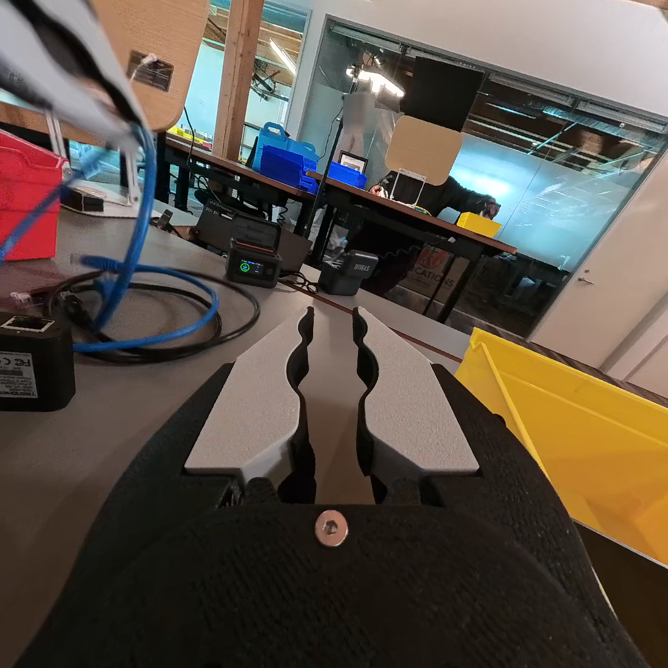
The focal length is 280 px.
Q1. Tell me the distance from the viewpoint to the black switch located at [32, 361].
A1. 14.6cm

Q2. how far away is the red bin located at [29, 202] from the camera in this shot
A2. 25.7cm

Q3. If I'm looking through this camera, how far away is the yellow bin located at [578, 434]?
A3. 23.7cm

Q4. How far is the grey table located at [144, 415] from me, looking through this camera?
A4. 18.1cm

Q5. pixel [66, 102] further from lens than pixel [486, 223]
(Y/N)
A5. N

